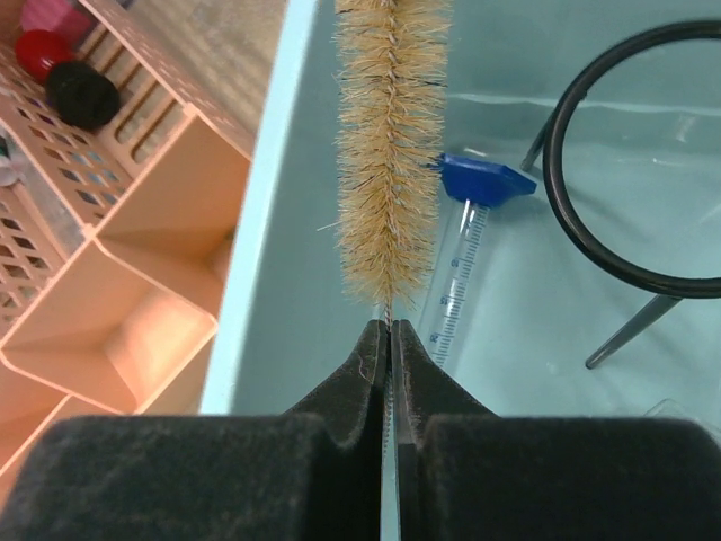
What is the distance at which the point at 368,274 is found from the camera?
140 mm

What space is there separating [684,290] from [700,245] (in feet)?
0.449

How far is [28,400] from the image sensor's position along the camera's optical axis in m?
0.300

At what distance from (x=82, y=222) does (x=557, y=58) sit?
0.236 m

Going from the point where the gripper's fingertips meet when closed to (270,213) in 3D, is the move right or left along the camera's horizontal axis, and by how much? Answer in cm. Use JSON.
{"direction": "left", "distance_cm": 3.6}

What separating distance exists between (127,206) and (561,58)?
8.38 inches

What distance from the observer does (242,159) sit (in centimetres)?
28.5

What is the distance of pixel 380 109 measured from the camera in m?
0.127

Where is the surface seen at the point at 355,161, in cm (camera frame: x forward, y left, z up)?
(13.6, 0.1, 3.0)

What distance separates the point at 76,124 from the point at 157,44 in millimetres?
81

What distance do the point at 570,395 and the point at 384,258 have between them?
162mm

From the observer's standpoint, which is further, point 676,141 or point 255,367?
point 676,141

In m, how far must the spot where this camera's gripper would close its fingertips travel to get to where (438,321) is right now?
0.120

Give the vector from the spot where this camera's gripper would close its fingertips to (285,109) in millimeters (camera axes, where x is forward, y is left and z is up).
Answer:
(7, 32, 68)

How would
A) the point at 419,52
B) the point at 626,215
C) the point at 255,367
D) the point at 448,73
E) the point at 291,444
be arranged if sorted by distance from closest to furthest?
1. the point at 291,444
2. the point at 419,52
3. the point at 255,367
4. the point at 448,73
5. the point at 626,215

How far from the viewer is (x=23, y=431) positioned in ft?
1.036

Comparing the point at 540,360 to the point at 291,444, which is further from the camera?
the point at 540,360

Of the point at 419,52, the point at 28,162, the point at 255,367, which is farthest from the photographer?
the point at 28,162

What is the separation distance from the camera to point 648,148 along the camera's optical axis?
0.803 feet

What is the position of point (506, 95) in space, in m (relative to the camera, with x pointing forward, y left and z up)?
(0.235, -0.071, 0.085)

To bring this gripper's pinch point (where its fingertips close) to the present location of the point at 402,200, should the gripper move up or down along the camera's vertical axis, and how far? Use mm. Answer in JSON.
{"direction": "up", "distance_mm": 37}

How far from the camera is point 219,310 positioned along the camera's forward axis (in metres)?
0.289

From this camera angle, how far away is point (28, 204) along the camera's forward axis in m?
0.382

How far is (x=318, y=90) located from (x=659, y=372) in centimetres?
20.7

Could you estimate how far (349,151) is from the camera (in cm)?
13.7

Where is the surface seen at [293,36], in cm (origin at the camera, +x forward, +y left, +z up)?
(15.9, 2.1, 7.5)

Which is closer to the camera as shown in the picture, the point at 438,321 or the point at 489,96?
the point at 489,96
